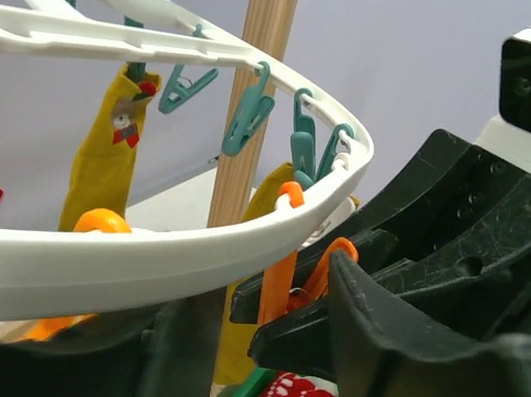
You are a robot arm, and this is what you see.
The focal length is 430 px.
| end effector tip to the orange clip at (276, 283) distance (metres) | 0.009 |
